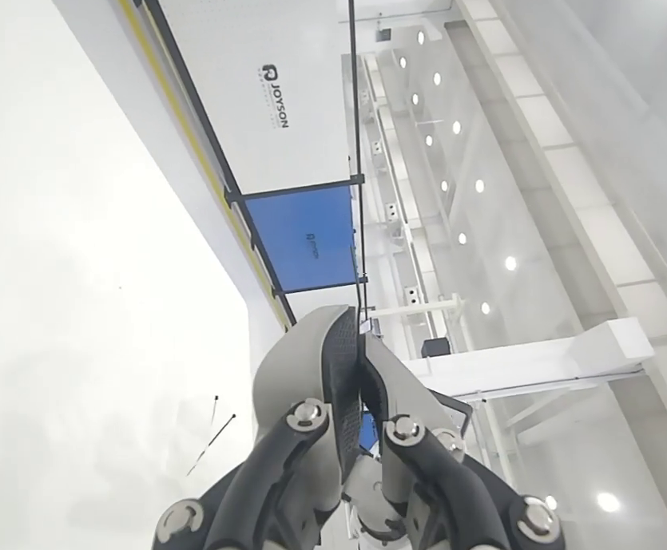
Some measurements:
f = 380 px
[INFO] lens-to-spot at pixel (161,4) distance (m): 2.03
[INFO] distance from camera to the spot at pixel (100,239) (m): 0.38
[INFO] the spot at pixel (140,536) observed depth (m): 0.32
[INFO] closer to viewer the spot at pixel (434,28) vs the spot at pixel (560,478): spot at pixel (560,478)
